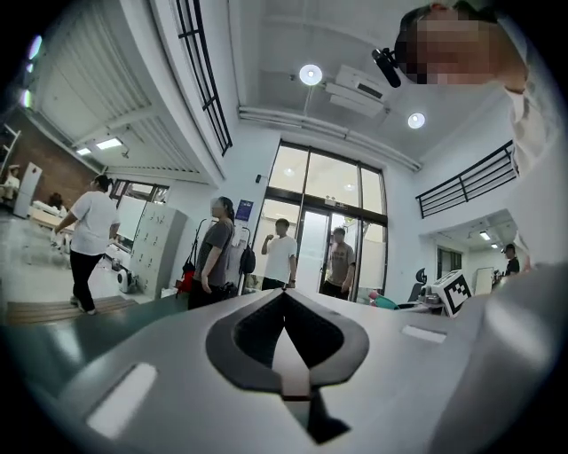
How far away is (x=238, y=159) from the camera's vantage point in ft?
9.785

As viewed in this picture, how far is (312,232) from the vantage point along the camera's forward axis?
305.7 cm

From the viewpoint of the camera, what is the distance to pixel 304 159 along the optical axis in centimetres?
352.9

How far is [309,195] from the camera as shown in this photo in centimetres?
317.8

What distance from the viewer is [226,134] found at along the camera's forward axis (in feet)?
8.762

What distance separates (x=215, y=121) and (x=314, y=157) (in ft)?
8.825

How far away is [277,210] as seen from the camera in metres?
3.104

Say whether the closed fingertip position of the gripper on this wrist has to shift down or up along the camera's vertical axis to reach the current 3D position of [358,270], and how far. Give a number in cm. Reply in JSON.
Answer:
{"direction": "down", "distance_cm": 104.9}

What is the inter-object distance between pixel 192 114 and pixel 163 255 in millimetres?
2374

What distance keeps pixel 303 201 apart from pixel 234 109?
3.026 m

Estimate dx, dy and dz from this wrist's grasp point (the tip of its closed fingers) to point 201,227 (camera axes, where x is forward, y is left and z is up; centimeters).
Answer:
(221.5, 155.3, -0.6)

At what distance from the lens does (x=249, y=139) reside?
317.4 cm

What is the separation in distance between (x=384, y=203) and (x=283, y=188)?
302.2 centimetres

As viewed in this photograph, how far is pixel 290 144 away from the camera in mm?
3619

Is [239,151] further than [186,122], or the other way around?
[239,151]

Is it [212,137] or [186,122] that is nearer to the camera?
[186,122]

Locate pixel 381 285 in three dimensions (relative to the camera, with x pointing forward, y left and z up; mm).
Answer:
(2845, -2522, -1597)

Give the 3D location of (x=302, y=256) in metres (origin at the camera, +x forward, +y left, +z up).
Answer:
(2.896, -0.413, -0.715)

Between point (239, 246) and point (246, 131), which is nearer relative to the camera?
point (239, 246)

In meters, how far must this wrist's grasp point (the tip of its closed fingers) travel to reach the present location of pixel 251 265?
2.231

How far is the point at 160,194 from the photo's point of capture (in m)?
2.741

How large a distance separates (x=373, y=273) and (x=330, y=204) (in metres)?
2.067

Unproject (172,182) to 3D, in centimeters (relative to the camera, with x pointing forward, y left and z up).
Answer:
(268.3, 272.9, 104.1)

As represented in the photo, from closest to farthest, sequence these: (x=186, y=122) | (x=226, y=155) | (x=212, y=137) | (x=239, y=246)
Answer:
(x=186, y=122) < (x=212, y=137) < (x=239, y=246) < (x=226, y=155)

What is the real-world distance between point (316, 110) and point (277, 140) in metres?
1.678

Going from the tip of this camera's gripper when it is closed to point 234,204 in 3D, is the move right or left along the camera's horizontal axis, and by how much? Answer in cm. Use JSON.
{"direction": "left", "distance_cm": 102.7}

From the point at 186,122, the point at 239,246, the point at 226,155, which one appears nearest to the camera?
the point at 186,122
